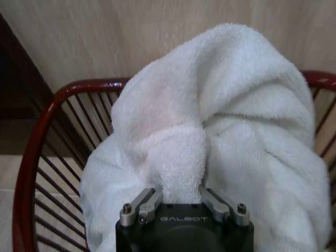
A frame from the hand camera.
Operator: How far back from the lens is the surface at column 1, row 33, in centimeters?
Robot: 23.6 cm
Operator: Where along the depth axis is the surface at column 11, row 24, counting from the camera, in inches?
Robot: 9.4 in
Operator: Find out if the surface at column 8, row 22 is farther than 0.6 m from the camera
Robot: No
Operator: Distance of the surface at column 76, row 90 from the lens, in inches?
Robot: 10.5 in
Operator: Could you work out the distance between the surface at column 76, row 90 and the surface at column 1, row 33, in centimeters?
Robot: 10.6 cm
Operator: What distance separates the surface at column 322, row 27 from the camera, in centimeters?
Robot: 19.0 cm
